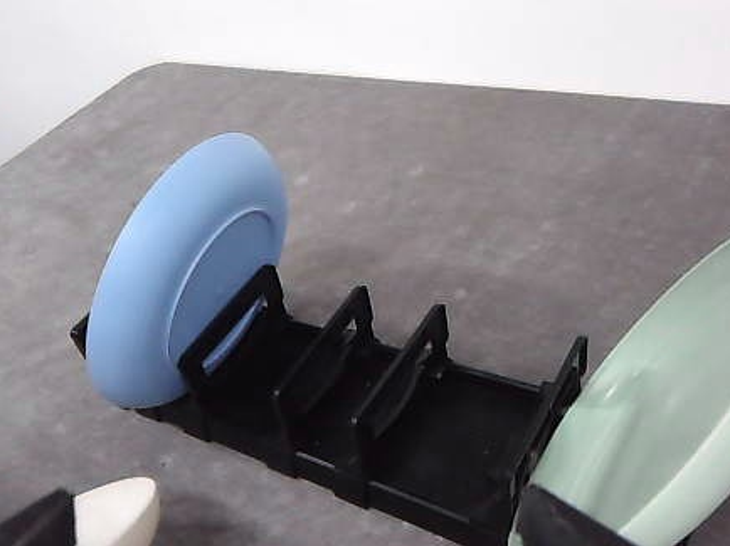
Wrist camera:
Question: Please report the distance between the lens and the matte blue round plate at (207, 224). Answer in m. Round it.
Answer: 0.45 m

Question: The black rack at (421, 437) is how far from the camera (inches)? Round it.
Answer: 19 in

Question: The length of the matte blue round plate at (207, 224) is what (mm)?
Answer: 182 mm

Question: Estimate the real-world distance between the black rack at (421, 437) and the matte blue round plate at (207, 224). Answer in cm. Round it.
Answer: 19 cm

